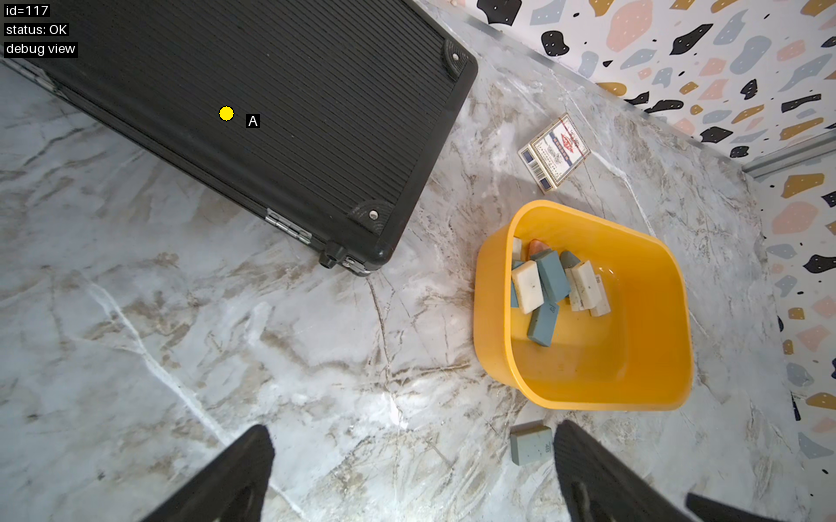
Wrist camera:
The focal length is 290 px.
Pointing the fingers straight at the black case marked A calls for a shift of 112 millimeters to the left and 88 millimeters up.
